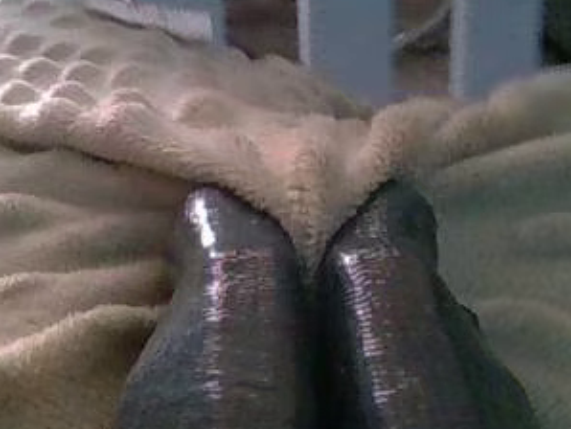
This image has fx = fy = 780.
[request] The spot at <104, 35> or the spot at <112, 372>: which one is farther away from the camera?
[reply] The spot at <104, 35>
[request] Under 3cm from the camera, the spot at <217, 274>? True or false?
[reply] False
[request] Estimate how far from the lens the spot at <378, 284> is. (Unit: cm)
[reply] ~7cm
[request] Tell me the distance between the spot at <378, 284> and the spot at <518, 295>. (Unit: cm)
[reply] ~5cm
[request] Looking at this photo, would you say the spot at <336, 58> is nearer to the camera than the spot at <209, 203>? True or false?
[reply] False
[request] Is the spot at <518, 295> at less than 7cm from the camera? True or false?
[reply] False
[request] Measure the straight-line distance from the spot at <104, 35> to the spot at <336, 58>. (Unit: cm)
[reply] ~22cm
